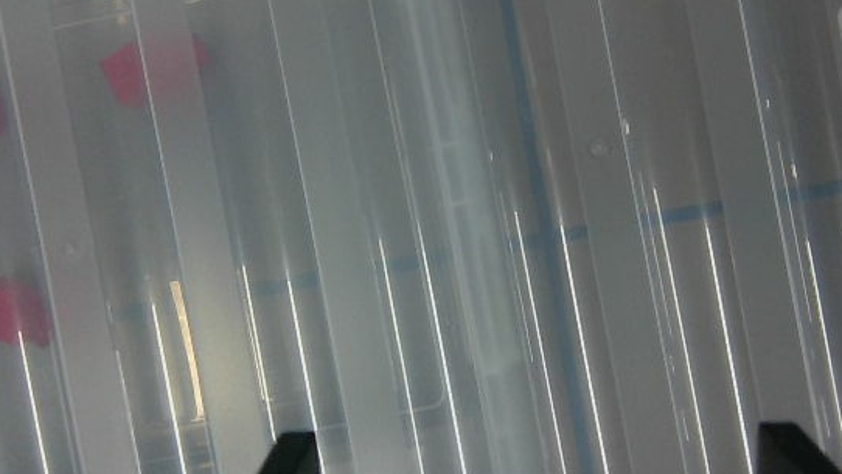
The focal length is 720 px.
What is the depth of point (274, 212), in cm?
50.3
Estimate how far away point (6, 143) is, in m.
0.501
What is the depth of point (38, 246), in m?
0.503
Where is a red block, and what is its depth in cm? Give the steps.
Pixel: (13, 310)
Opposite edges: (15, 280), (15, 342)
Size in the image = 342 - 280 = 62 px
Real size ~ 4.3 cm
Distance = focal length * real size / size in the image = 720 * 4.3 / 62 = 49.9 cm
